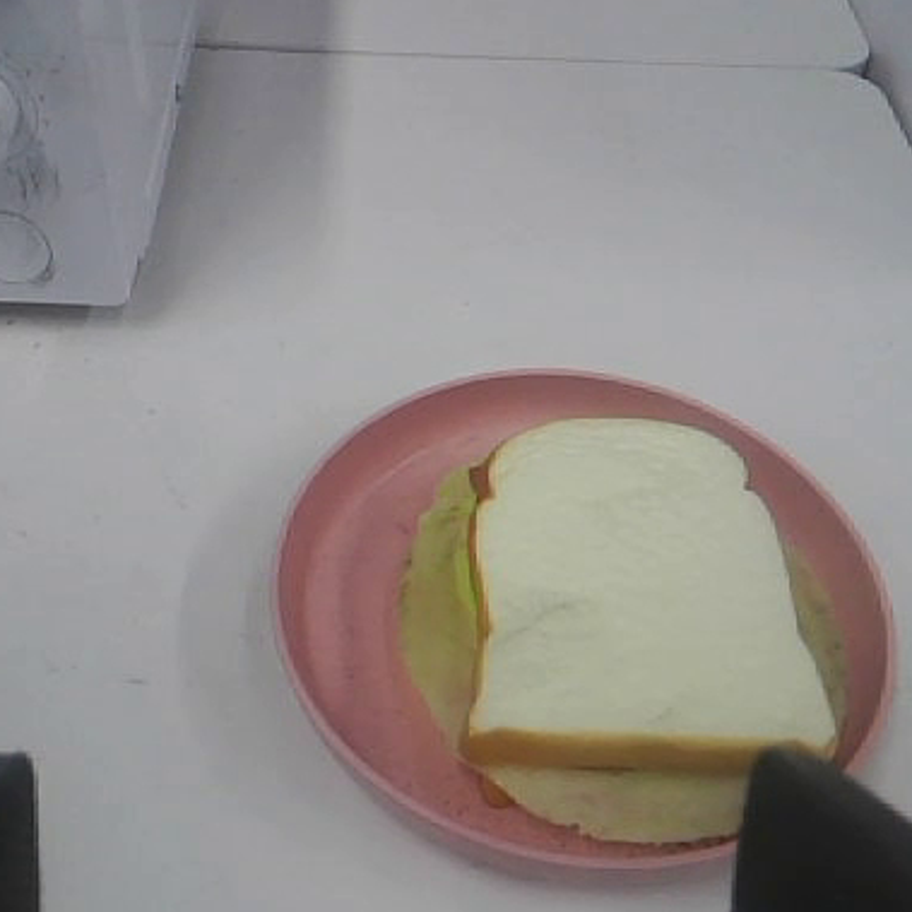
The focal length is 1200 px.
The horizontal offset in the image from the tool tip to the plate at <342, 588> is 0.4 inches to the left.
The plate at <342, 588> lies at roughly 16.9 inches from the camera.
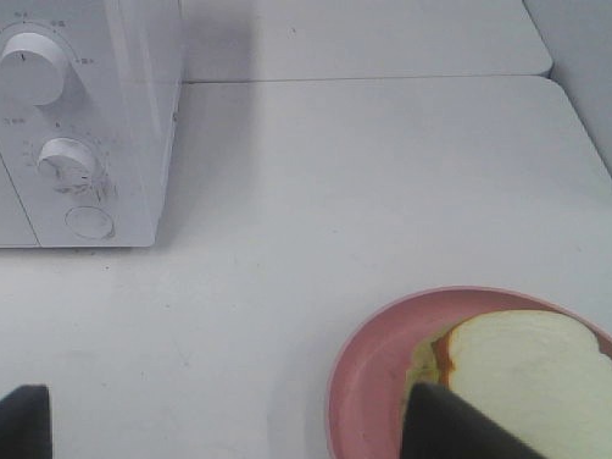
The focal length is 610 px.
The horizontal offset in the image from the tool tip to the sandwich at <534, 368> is 7.3 inches to the right.
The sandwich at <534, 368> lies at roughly 14.3 inches from the camera.
